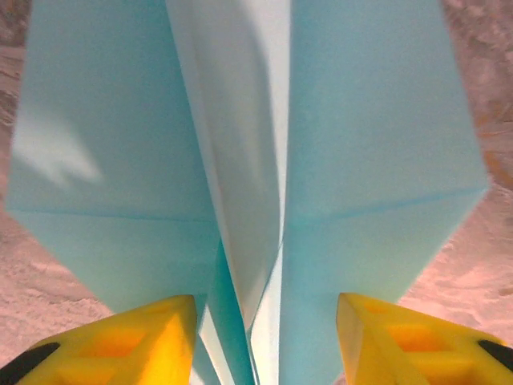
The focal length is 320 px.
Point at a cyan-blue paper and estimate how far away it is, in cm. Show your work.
Location: (296, 131)
Edge pixels: (9, 192), (482, 192)
Apparent span = 482 − 9 = 473 px
True span ≈ 15.7 cm
Depth = focal length × true span / apparent span = 320 × 15.7 / 473 = 10.6 cm
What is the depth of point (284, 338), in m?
0.109
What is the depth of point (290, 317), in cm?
10.7
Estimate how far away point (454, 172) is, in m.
0.100
